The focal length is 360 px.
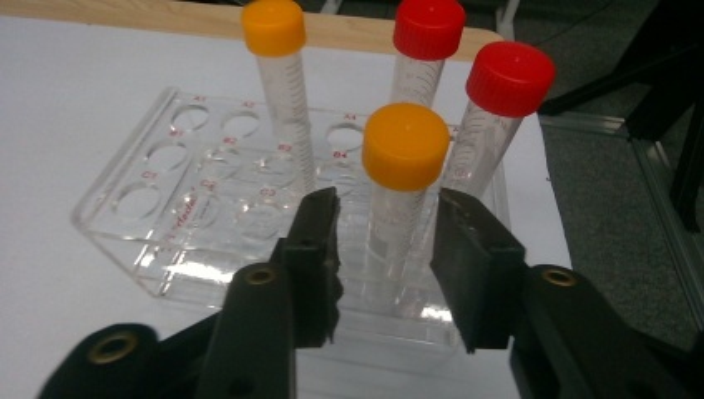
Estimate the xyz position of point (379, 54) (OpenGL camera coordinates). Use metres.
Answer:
(0.025, 0.128, -0.319)

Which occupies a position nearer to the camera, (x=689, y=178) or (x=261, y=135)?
(x=261, y=135)

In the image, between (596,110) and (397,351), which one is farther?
(596,110)

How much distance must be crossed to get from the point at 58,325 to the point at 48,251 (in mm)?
47

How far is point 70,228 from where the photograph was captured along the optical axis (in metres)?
0.207

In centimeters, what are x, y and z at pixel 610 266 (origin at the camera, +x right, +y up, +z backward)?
(64.5, -17.0, -89.3)

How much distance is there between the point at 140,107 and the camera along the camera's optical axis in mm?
271

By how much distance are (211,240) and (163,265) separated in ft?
0.284

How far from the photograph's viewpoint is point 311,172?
14.9cm

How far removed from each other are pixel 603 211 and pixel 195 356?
118.1 cm

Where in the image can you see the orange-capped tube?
(396, 200)

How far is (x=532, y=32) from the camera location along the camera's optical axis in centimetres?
150.2

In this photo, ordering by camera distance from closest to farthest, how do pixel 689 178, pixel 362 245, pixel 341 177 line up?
pixel 362 245 < pixel 341 177 < pixel 689 178

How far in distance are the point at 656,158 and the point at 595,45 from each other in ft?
2.018

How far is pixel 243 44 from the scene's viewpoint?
324 mm

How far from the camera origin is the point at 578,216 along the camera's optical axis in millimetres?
984

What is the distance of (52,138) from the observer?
0.250 meters

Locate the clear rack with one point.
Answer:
[156, 241]

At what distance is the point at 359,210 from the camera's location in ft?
0.433
